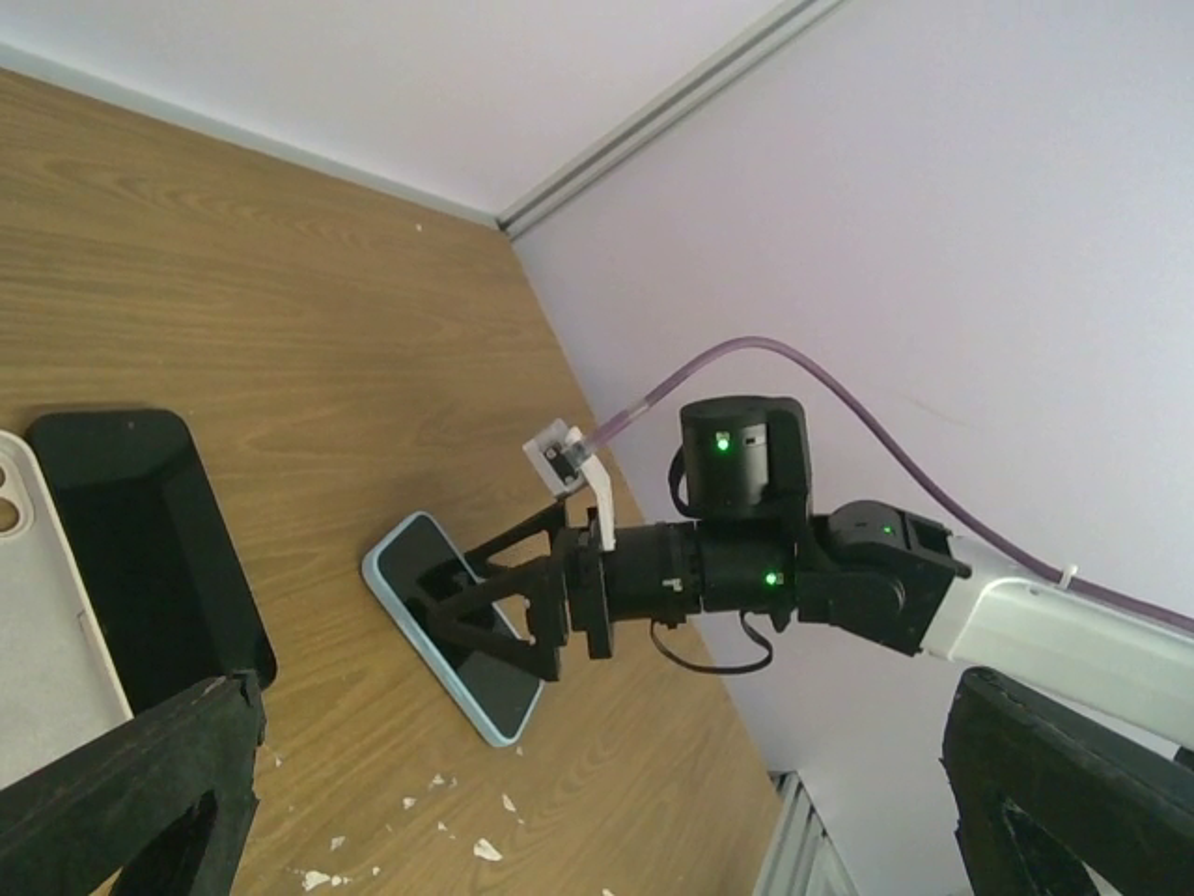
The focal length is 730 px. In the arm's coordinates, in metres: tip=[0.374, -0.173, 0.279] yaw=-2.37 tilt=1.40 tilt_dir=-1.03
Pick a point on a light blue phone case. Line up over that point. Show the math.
Light blue phone case: at (383, 592)
Where the gripper would land: left of the picture
Error right in the picture ~ 0.127 m
Error up in the picture ~ 0.221 m
Picture right, in the arm's axes = (cos(yaw), sin(yaw)) = (cos(-2.37), sin(-2.37)) = (-0.717, -0.697)
Picture up, in the arm's axes = (-sin(yaw), cos(yaw)) = (0.697, -0.717)
Move = error right * picture right + error up * picture up = 0.127 * (-0.717, -0.697) + 0.221 * (0.697, -0.717) = (0.063, -0.247) m
New position = tip + move = (0.374, -0.173) + (0.063, -0.247) = (0.437, -0.420) m
Distance to move = sqrt(0.063**2 + (-0.247)**2) = 0.255 m
Lined up already (within 0.02 m)? 0.255 >= 0.02, so no
